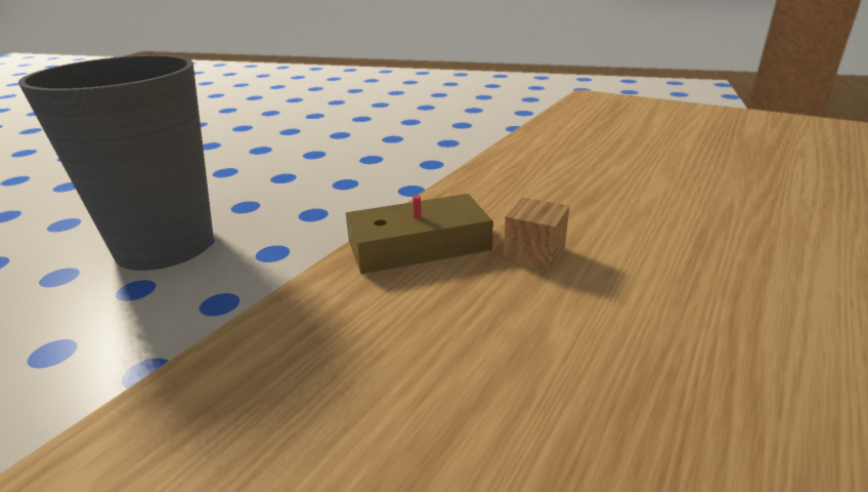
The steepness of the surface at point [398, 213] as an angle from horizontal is 0 deg.
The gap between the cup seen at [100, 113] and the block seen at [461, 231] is 8.8cm.
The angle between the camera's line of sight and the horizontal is 30 deg.
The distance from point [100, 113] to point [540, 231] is 23.6cm.
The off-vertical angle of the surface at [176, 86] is 7 deg.
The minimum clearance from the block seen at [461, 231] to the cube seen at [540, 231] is 1.1cm.
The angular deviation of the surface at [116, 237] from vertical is 7 deg.
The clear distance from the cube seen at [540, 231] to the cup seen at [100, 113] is 18.5cm.
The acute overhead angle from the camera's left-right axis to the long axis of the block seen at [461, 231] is 17 deg.
